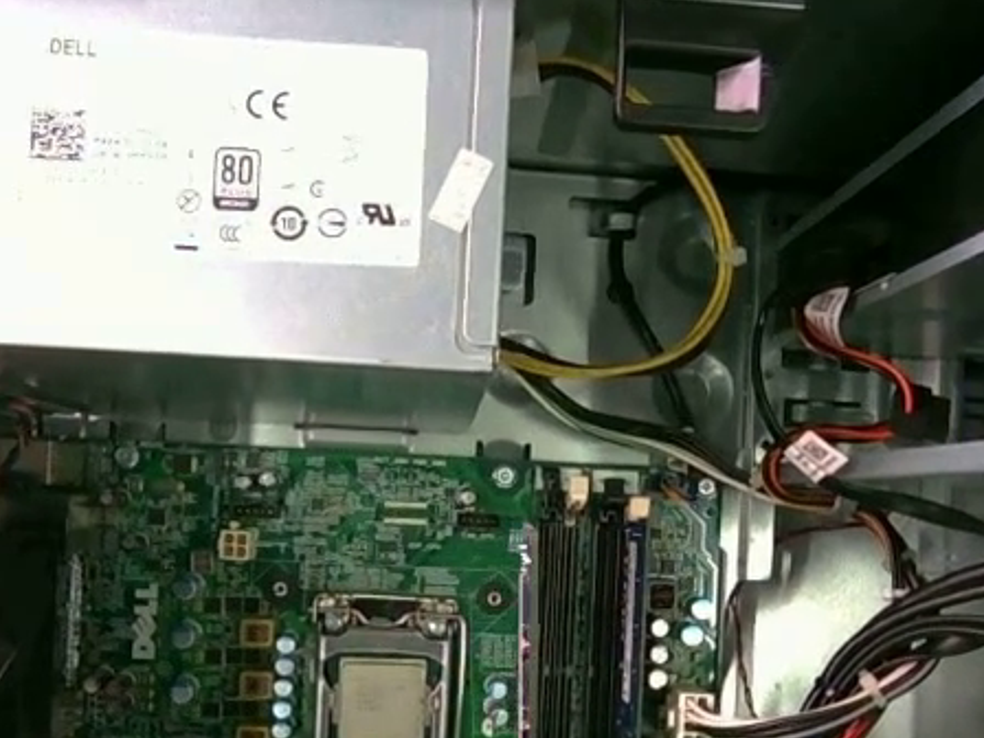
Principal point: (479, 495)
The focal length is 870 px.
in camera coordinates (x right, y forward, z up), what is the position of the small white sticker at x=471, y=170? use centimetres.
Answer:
-0.2, 16.8, 6.3
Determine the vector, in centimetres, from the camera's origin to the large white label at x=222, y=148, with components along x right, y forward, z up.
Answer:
-4.9, 16.5, 6.6
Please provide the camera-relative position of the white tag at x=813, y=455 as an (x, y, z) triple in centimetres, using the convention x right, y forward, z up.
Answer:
9.3, 24.2, 1.1
